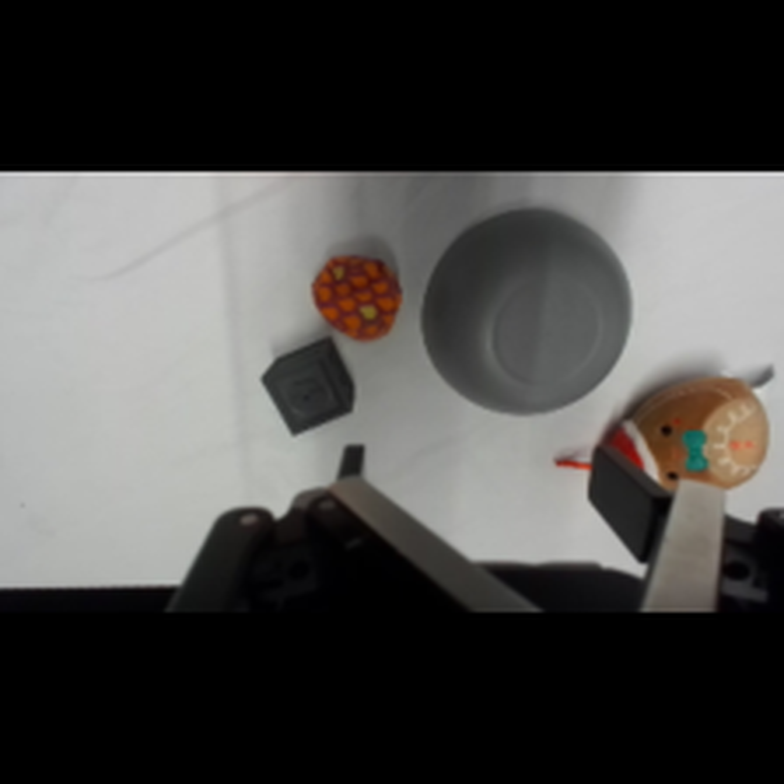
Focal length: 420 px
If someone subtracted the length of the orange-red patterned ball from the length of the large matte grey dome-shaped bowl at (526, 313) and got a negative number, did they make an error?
yes

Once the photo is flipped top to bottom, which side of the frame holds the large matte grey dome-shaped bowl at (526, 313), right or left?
right

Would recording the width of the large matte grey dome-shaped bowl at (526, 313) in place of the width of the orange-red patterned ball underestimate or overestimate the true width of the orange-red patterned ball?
overestimate

